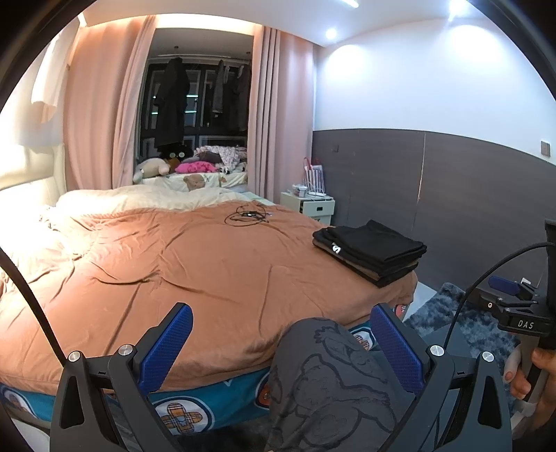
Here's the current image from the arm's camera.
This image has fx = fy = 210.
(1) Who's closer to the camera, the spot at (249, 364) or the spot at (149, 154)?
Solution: the spot at (249, 364)
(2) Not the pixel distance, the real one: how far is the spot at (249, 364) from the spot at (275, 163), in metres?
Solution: approx 1.91 m
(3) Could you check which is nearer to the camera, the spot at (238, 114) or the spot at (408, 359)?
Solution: The spot at (408, 359) sits closer.
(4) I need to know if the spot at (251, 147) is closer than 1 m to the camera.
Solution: No
